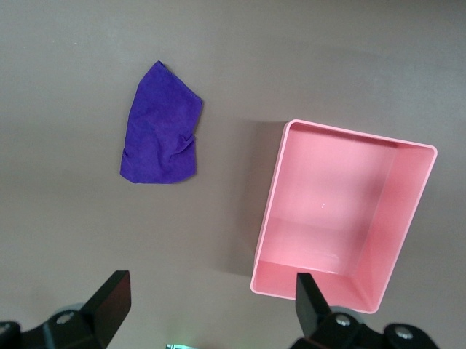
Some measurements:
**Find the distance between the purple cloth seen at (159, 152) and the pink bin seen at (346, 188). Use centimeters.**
About 37.7 cm.

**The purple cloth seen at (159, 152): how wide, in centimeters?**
About 12.9 cm.

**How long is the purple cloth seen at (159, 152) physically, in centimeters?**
About 21.9 cm.

